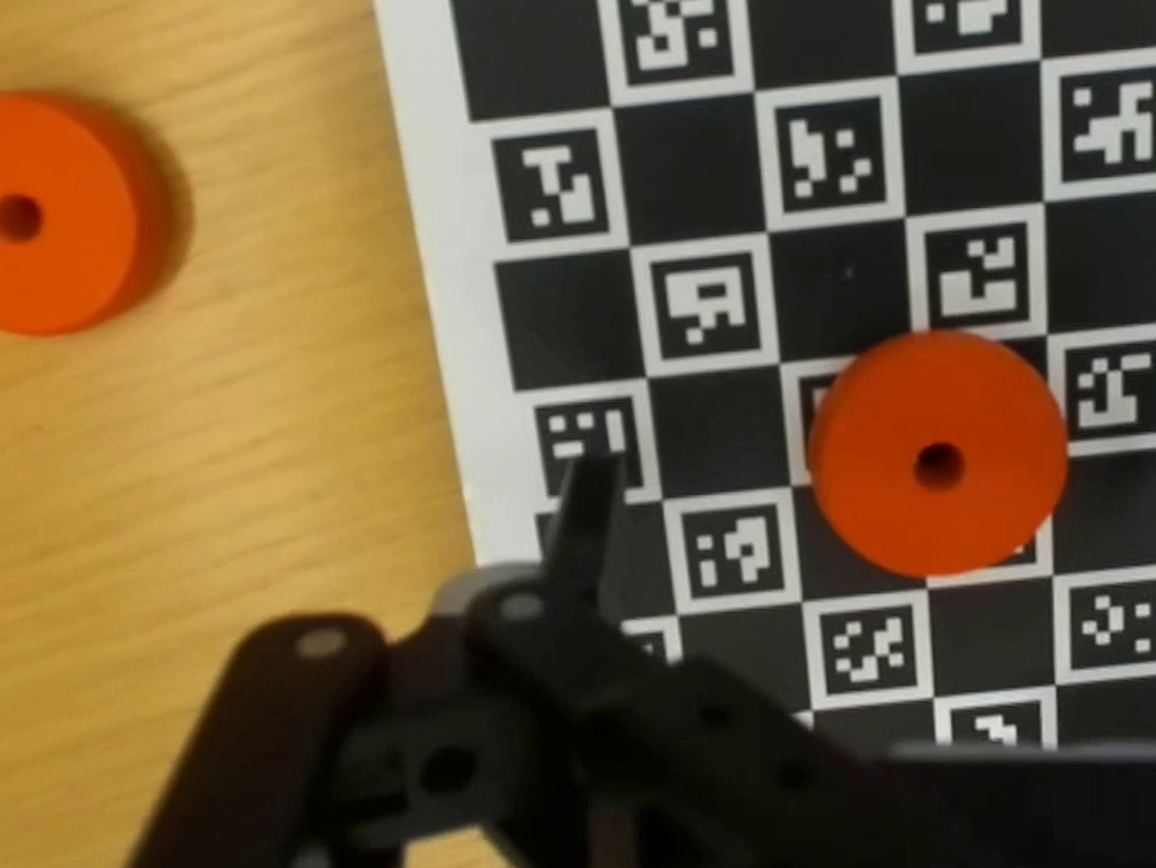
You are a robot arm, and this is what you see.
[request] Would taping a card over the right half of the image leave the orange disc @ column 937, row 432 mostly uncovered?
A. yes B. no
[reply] B.
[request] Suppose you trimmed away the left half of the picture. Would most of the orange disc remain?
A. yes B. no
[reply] A.
